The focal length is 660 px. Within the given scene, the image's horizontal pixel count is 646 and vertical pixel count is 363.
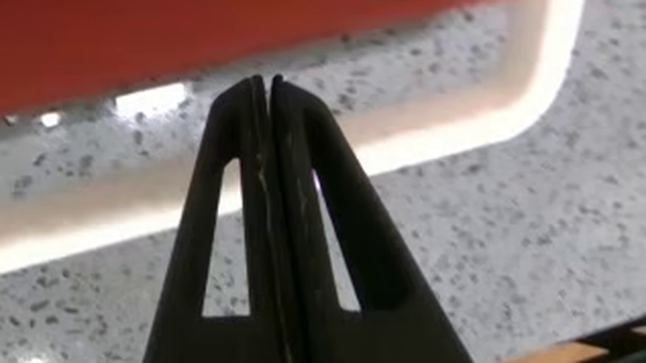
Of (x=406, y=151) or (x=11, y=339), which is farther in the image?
(x=11, y=339)

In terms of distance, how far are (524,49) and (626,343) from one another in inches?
12.82

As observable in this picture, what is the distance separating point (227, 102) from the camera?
0.108 m

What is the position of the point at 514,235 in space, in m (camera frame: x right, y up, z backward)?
(0.067, -0.019, -0.252)

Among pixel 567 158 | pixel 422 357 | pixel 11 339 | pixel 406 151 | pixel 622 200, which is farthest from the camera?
pixel 622 200

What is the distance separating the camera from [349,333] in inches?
3.00

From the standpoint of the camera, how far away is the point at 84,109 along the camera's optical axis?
15.2 cm

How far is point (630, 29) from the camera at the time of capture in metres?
0.218

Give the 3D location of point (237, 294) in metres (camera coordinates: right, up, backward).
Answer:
(-0.027, -0.035, -0.206)

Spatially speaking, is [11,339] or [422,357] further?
[11,339]

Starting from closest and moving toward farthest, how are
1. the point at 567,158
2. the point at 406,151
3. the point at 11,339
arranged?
the point at 406,151 → the point at 11,339 → the point at 567,158

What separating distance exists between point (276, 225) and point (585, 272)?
0.226 m

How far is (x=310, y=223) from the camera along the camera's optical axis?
88 millimetres

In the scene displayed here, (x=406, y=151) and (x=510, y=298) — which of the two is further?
(x=510, y=298)

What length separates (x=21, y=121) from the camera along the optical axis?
0.146 metres

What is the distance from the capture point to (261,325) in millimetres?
77

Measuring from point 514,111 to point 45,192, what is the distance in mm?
113

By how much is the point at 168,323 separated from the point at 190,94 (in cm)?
9.5

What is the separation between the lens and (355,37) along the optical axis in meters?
0.175

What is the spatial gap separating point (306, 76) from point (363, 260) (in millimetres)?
94

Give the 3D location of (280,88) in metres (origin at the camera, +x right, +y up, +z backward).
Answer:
(-0.007, 0.015, -0.108)

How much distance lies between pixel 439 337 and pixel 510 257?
19.0 cm

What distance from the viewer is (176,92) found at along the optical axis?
6.33 inches
